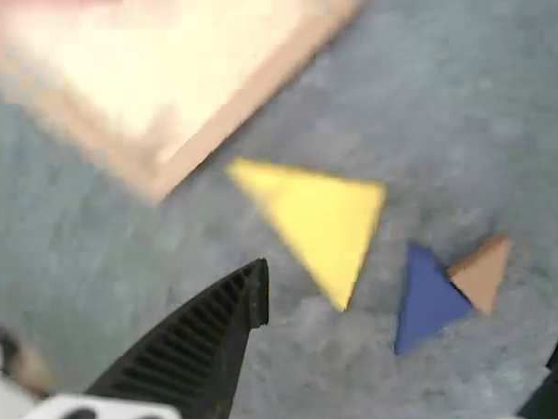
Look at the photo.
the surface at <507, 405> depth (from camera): 24.8 cm
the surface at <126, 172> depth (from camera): 18.4 cm
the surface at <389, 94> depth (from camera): 17.4 cm
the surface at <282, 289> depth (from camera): 21.3 cm
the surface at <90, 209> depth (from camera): 19.4 cm
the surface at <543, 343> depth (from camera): 22.9 cm
